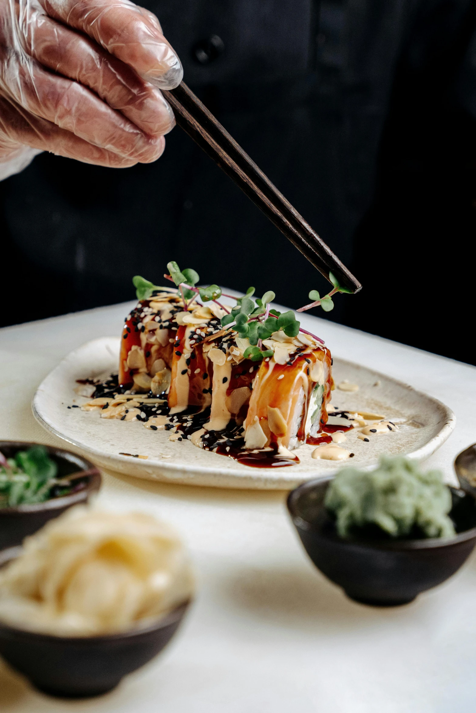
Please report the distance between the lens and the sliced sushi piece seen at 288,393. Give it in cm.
It's roughly 48.6 cm from the lens.
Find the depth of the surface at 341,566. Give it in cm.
Close to 36.0 cm.
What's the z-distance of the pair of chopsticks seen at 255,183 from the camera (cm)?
51.6 cm or so.
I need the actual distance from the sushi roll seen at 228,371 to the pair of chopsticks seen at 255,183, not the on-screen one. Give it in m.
I get 0.096 m.
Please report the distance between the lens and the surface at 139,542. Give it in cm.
That's 32.7 cm.
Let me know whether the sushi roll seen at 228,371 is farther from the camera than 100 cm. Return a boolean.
false
